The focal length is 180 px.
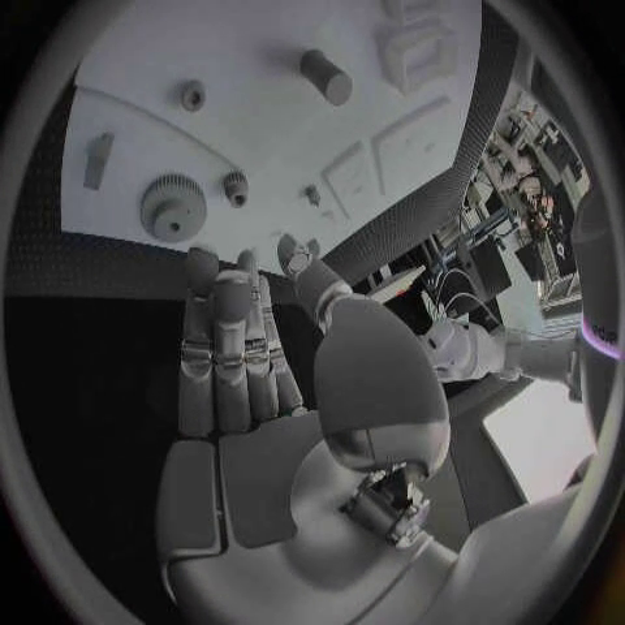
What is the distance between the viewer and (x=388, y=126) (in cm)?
13.7

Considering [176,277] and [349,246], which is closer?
[176,277]

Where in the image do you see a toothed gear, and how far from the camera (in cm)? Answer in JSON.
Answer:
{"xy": [169, 205], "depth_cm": 10.5}

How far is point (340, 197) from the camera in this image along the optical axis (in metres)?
0.213

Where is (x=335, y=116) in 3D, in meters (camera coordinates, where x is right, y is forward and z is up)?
(0.024, 0.116, 0.137)

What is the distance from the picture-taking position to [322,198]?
21.0 centimetres

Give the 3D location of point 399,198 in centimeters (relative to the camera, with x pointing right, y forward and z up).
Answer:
(16.8, 27.1, 16.8)

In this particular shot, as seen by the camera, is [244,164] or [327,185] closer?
[244,164]

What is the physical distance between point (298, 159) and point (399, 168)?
15.6 cm

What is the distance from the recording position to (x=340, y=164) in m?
0.164

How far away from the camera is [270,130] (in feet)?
0.348

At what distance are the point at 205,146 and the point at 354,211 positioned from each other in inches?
8.89

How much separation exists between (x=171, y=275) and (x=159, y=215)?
0.403ft

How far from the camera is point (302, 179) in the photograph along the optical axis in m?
0.170

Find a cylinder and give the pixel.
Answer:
[327, 77]

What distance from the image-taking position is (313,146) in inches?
5.43

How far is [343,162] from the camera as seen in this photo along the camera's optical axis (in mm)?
162

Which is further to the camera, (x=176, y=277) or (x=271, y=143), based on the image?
(x=176, y=277)

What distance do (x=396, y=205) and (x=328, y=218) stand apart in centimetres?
15.8
